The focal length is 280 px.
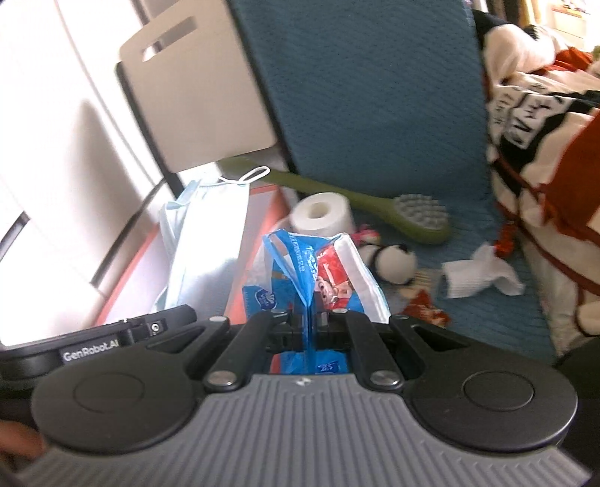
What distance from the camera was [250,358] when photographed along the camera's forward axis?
0.07 m

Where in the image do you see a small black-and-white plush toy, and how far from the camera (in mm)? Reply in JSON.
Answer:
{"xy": [394, 262], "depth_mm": 368}

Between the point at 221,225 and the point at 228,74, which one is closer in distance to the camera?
the point at 221,225

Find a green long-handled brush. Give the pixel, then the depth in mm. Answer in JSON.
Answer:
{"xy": [413, 217], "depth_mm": 413}

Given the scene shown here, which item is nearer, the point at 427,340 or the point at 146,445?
the point at 146,445

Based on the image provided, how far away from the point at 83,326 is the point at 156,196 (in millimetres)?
433

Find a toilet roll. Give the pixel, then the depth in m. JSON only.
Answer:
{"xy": [323, 214], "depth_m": 0.442}

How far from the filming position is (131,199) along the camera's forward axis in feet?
2.10

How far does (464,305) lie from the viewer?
33.4 centimetres

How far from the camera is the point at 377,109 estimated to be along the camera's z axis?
401 mm

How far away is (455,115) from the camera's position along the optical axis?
1.220 ft

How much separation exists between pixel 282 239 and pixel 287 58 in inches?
14.07

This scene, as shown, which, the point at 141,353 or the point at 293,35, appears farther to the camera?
the point at 293,35

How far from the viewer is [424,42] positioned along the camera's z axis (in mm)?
313

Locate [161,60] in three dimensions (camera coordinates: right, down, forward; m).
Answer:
(-0.290, -0.359, 0.416)

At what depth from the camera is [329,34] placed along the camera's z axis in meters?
0.34

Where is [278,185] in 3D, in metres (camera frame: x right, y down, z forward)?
(-0.049, -0.099, 0.503)

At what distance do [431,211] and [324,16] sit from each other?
35.4 centimetres

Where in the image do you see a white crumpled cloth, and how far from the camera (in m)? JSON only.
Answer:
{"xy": [480, 279], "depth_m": 0.324}

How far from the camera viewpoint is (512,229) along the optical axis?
0.34 m

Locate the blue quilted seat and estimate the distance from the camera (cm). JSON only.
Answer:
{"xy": [375, 112], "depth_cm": 40.6}

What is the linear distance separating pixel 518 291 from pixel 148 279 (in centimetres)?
67.1
